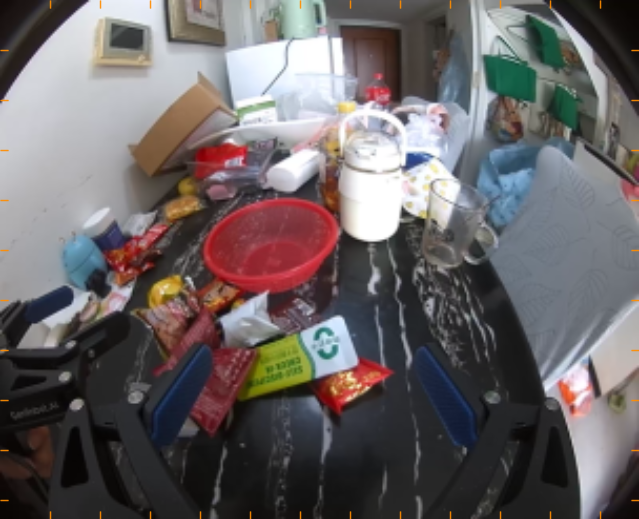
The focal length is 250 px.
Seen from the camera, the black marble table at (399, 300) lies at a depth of 0.295m.
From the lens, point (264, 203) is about 0.376m away.
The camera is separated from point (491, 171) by 1.141m.
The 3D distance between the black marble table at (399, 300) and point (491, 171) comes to 1.464m.
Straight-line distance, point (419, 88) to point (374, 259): 3.367m.
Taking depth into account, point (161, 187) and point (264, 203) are 0.476m apart.
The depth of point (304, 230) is 0.377m.
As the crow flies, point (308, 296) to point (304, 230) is 0.117m.
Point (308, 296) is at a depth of 0.309m.
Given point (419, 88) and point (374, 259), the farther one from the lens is point (419, 88).
